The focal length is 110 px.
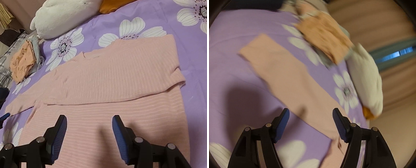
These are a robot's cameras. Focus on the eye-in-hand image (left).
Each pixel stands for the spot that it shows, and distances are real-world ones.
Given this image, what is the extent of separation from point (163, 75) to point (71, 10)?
0.397 m

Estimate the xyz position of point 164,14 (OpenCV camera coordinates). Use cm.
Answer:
(19.9, -22.0, 27.5)

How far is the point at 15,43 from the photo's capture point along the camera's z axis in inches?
38.46

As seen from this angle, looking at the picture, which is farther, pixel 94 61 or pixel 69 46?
pixel 69 46

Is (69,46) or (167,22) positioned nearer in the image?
(167,22)

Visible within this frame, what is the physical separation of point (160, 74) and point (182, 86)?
44 millimetres

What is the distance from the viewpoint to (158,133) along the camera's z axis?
0.124m

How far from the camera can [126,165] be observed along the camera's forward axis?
0.116m

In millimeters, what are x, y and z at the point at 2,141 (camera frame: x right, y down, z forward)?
(-398, 232, 278)

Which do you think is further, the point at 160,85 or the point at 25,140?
the point at 25,140

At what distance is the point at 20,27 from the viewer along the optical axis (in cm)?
120.4

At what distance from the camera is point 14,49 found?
0.907m

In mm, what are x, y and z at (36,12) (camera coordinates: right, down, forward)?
(-319, -367, 418)

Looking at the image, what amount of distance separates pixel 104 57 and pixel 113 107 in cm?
16.0

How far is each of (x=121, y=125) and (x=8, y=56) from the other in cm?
116.3

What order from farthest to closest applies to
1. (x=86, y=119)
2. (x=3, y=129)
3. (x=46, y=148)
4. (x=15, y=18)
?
1. (x=15, y=18)
2. (x=3, y=129)
3. (x=86, y=119)
4. (x=46, y=148)

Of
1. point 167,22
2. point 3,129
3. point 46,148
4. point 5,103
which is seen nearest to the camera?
point 46,148

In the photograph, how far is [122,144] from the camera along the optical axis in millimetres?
79

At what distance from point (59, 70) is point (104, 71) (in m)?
0.191

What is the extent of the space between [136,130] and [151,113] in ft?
0.103

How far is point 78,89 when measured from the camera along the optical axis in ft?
0.853

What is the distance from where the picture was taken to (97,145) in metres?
0.151

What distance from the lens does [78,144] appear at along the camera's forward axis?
0.165m
